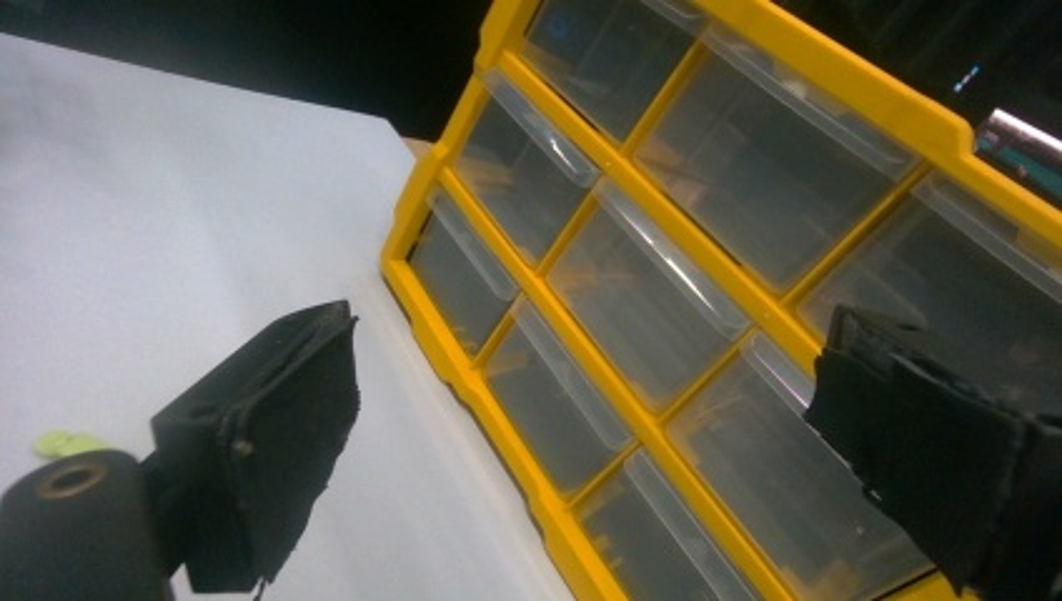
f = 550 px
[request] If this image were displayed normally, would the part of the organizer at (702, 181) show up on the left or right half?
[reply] Right
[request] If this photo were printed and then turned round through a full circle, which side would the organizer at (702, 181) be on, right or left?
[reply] Right
